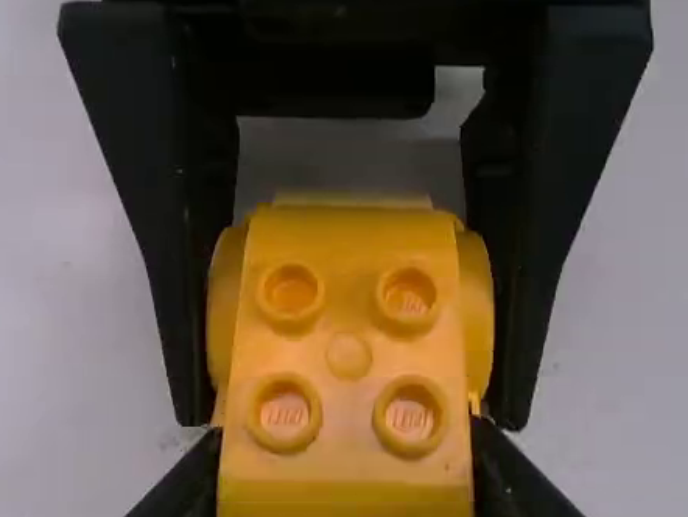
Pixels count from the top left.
- What depth would a depth sensor at the camera report for the point at (483, 443)? Report lengths in centimeters. Tell me briefly.
- Close to 8.4 cm.
- What's the camera's distance to the point at (344, 354)? Report lengths in centimeters. Tell me briefly.
- About 8.7 cm.
- In this picture, how far from the camera is the point at (484, 101)? Report lengths in centimeters. Tell me briefly.
- Maybe 14.0 cm.
- Would you say the point at (533, 156) lies more than 20 cm from where the camera is? Return a boolean.
- False
